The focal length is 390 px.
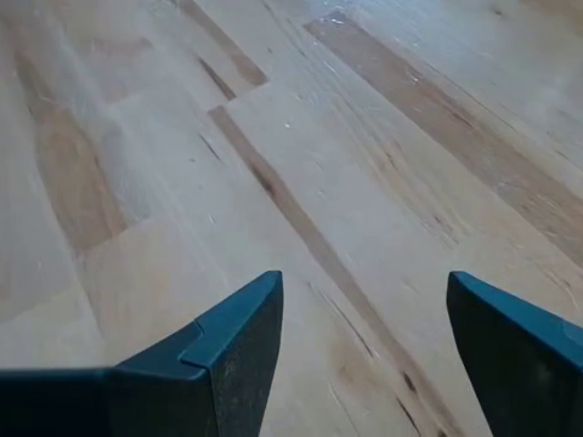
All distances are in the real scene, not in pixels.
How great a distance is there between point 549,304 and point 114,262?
187mm

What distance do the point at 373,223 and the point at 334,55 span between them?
0.403 ft

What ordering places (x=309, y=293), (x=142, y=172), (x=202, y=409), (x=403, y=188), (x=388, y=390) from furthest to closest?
(x=142, y=172) → (x=403, y=188) → (x=309, y=293) → (x=388, y=390) → (x=202, y=409)

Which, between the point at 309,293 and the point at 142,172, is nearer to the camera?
the point at 309,293

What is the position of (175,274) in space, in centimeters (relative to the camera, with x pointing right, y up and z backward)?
(-5.0, -2.5, -17.8)

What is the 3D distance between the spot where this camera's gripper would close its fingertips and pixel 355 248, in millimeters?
66

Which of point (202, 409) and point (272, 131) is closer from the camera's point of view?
point (202, 409)

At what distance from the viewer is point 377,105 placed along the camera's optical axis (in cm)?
21.7

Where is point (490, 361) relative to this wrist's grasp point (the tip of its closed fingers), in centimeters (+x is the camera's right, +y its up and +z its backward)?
(2.0, -1.1, 2.9)

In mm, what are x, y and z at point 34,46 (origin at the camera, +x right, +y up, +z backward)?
(-171, 115, -281)

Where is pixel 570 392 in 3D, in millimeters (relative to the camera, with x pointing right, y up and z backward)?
(42, -27, -55)

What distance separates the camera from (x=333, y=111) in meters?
0.218

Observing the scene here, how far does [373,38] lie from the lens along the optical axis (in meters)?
0.247

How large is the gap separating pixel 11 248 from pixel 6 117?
95 mm

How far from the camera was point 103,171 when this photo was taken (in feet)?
0.704

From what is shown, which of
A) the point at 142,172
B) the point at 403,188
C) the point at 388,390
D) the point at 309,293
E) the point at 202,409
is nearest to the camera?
the point at 202,409

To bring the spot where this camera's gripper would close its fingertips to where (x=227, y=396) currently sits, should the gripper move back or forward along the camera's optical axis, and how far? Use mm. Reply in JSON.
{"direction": "back", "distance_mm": 41}

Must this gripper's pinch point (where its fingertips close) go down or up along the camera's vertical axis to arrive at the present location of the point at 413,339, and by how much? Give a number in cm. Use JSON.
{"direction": "down", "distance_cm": 2.8}

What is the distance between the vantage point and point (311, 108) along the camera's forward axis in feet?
0.724

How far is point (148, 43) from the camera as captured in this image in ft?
0.885

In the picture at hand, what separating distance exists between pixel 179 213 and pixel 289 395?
0.099m

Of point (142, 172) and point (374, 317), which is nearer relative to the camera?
point (374, 317)

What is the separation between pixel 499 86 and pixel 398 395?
6.94 inches

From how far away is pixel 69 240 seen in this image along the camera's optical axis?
194mm

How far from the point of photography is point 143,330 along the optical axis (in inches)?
6.55

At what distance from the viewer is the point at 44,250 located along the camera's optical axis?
19.3 centimetres

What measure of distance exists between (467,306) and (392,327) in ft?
0.224
